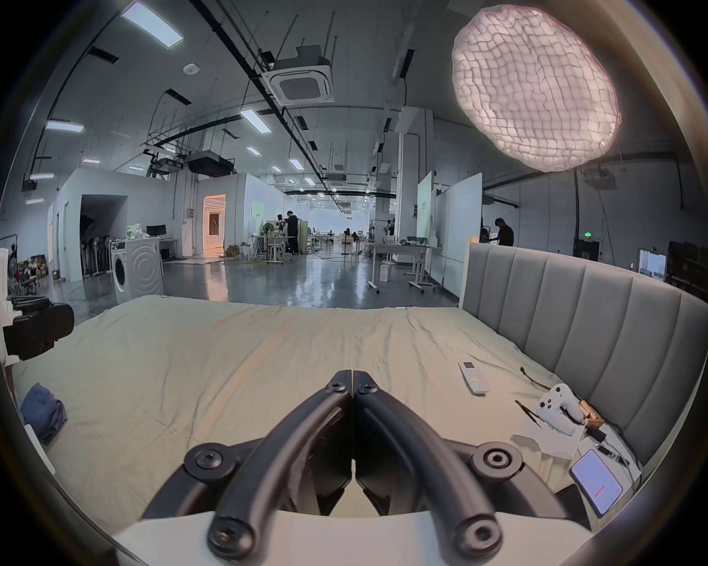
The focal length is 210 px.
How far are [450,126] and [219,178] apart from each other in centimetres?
806.7

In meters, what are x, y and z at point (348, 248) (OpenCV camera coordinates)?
(-0.198, -1.160, 6.864)

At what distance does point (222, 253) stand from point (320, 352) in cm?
744.6

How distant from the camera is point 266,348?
59.2 cm

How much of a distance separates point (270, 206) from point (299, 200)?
3.579 ft

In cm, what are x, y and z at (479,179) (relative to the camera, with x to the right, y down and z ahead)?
(158.9, -131.6, 213.2)

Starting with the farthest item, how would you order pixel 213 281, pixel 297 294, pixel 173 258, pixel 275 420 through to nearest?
pixel 173 258
pixel 213 281
pixel 297 294
pixel 275 420

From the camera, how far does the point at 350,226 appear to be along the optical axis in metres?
6.987

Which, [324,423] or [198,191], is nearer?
[324,423]

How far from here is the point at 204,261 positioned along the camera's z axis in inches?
203.60

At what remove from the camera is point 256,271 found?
14.565ft

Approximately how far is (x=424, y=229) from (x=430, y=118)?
429.2cm

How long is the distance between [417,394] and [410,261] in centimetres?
559.5

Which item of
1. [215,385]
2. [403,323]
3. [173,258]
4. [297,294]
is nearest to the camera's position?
[215,385]

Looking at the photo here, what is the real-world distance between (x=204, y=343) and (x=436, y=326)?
0.870 meters

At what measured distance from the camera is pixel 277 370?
495 millimetres

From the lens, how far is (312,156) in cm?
685.5

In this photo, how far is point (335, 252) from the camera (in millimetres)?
6956

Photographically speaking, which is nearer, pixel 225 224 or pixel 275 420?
pixel 275 420

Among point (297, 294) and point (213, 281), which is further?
point (213, 281)

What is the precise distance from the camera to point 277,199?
6.774 meters

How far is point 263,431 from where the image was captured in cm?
30.1

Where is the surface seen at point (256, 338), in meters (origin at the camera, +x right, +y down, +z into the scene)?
(-0.329, 0.187, 0.644)
